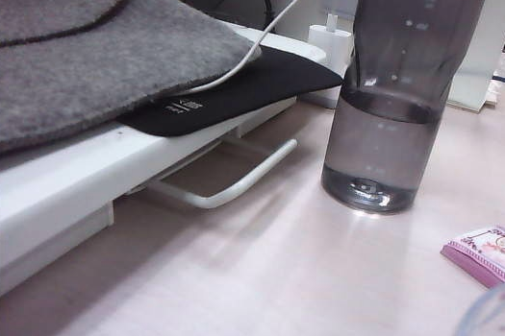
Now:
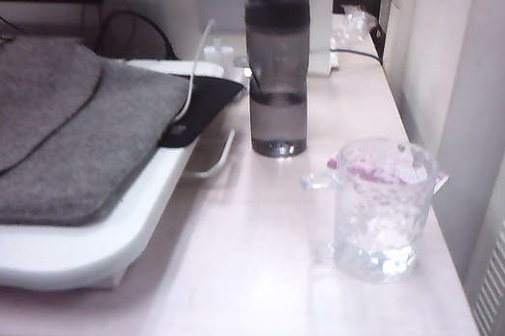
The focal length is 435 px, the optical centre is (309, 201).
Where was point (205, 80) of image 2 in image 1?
[287, 56]
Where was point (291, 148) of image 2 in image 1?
[386, 199]
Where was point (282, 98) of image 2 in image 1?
[395, 106]
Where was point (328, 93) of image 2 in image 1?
[472, 133]
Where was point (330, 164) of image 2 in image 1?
[447, 250]
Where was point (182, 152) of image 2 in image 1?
[160, 143]
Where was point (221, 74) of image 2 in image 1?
[319, 59]
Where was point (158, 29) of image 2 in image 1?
out of view
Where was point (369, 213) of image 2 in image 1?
out of view
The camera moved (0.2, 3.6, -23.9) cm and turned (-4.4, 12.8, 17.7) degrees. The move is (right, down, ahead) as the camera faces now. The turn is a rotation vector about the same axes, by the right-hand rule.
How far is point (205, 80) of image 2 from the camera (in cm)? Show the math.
Same point in image 1: (287, 56)
Lens distortion: small
Without the rotation = (287, 56) rotated by (4.4, -12.8, -17.7) degrees = (133, 40)
Disparity in x = 133 - 205 = -72 px
Pixels from centre = 133 - 309 = -176 px
Depth = (focal length · move right - pixels from centre · move ahead) / disparity = (435 · 0.2 - (-176) · (-23.9)) / (-72) = (87 - 4206.4) / (-72) = -4119.4 / (-72) = 57.2 cm
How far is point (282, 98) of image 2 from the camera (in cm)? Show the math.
Same point in image 1: (395, 106)
Lens distortion: small
Without the rotation = (395, 106) rotated by (4.4, -12.8, -17.7) degrees = (261, 65)
Disparity in y = 65 - 98 = -33 px
Pixels from centre = 65 - 201 = -136 px
Depth = (focal length · move down - pixels from centre · move ahead) / disparity = (435 · 3.6 - (-136) · (-23.9)) / (-33) = (1566 - 3250.4) / (-33) = -1684.4 / (-33) = 51.0 cm
